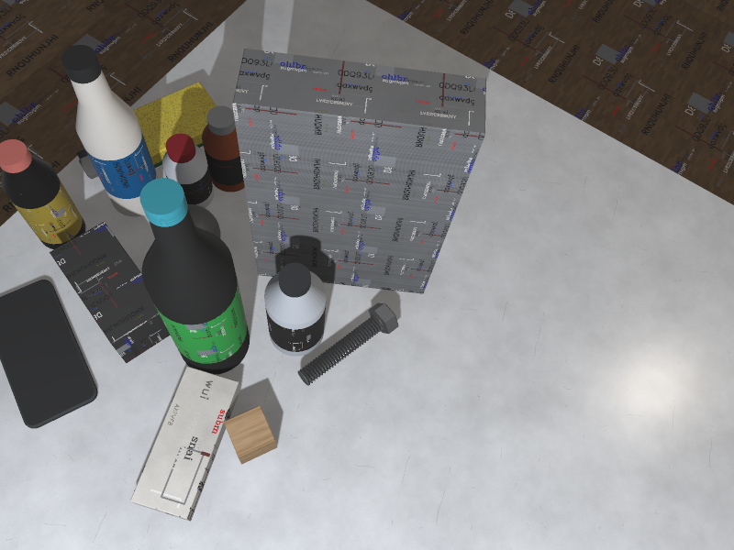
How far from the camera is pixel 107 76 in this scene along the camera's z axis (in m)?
1.801

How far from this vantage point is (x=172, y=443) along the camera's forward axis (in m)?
0.670

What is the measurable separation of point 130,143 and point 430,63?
0.439 meters

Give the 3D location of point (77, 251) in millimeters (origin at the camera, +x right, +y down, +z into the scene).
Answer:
(-301, -24, 708)

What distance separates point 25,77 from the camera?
1778 millimetres

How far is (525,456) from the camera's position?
0.718 meters

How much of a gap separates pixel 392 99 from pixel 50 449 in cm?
48.5

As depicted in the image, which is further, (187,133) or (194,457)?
(187,133)

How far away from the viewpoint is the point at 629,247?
0.838m

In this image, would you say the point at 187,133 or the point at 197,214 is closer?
the point at 197,214

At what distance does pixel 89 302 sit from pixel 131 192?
5.52 inches

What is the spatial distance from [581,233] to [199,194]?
1.519 feet

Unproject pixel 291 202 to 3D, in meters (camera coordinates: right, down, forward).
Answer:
(-0.070, -0.067, 0.629)

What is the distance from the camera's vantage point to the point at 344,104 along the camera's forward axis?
0.516 meters

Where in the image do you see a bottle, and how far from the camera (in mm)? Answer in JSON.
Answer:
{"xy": [188, 170], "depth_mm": 743}

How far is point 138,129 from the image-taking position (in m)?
0.698

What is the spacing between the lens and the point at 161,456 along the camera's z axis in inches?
26.11

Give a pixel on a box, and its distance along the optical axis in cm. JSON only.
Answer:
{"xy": [112, 291], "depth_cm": 69.2}

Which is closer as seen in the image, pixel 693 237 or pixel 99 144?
pixel 99 144
